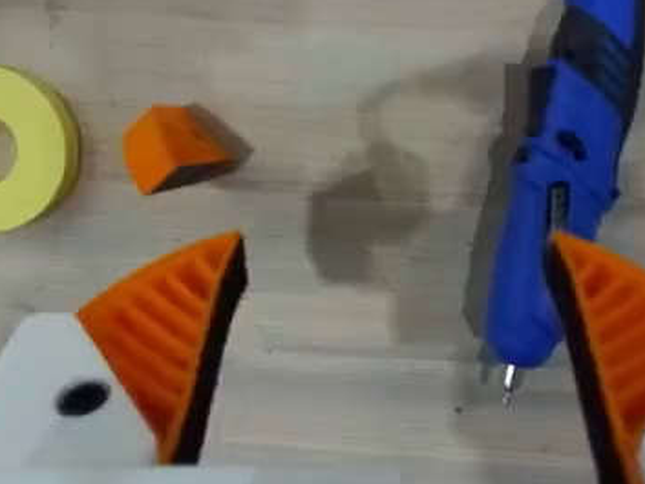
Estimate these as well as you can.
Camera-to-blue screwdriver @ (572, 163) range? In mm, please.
310
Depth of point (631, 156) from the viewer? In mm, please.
346
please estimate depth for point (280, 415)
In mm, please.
395
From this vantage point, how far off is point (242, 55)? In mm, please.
360
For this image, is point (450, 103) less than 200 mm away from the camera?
No.
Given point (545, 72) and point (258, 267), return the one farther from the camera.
point (258, 267)
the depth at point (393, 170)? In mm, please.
362
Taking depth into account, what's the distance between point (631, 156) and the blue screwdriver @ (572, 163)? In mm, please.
59
